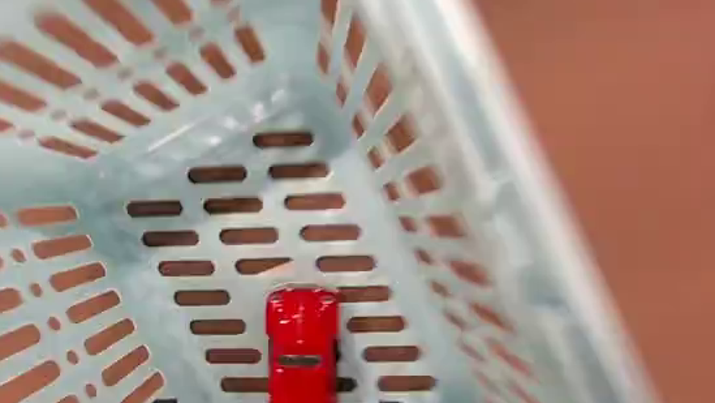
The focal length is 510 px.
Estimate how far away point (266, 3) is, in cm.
22.4
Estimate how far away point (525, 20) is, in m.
0.298
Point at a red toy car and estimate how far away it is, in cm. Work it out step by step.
Location: (302, 312)
Edges: (270, 371), (335, 371)
Span in the image = 335 - 270 = 65 px
True span ≈ 4.0 cm
Depth = focal length * true span / span in the image = 510 * 4.0 / 65 = 31.4 cm
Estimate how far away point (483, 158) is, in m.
0.138
